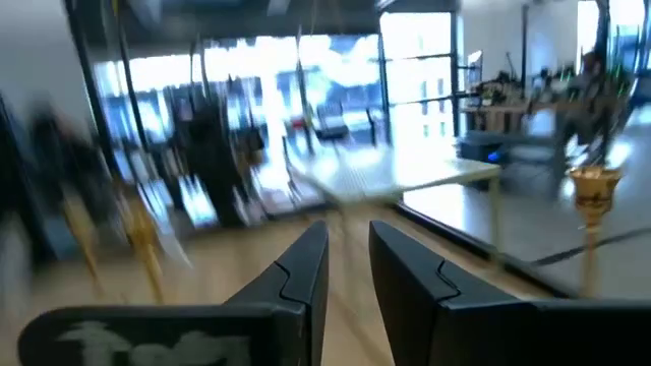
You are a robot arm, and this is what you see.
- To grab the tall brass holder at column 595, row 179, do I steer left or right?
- Relative to the end effector, the tall brass holder at column 595, row 179 falls on the right.
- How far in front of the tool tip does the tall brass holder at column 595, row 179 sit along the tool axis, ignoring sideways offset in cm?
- Along where the gripper points, the separation between its tips and the tall brass holder at column 595, row 179 is 12.0 centimetres.
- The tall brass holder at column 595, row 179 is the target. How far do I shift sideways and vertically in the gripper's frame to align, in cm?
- The in-plane displacement from the gripper axis to the tall brass holder at column 595, row 179 amounts to 17.9 centimetres to the right and 2.4 centimetres down.
